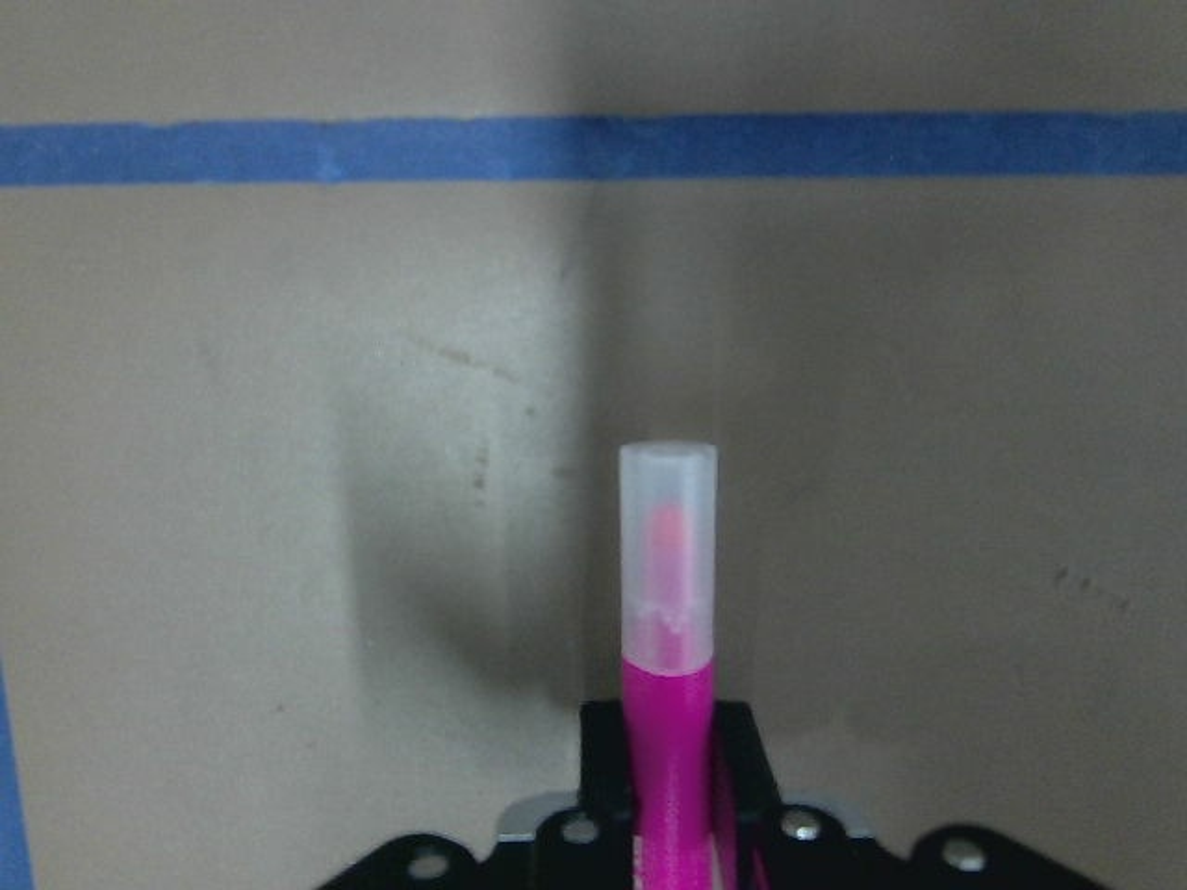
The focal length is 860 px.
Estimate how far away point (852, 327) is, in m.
0.147
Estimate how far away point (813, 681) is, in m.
0.157
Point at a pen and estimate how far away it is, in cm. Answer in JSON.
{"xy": [664, 477], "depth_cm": 13.8}
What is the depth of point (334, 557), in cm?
15.8
